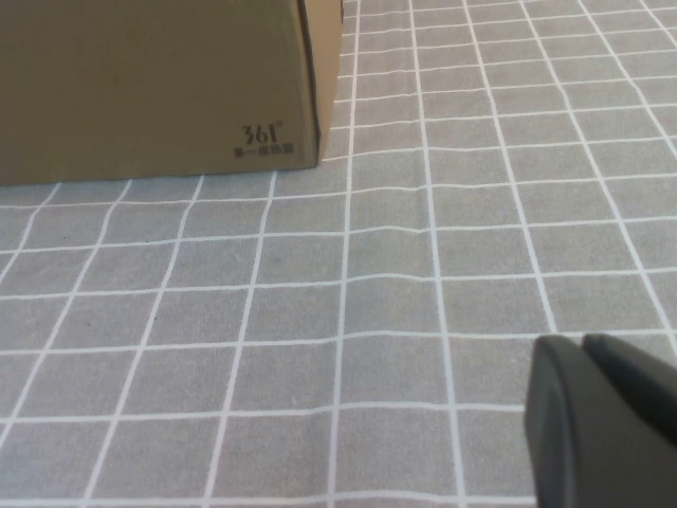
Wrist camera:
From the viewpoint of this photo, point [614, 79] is 18in away.
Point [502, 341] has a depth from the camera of 11in.
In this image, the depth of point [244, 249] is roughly 14in.
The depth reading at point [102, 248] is 14in.
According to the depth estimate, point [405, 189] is 15in from the camera.
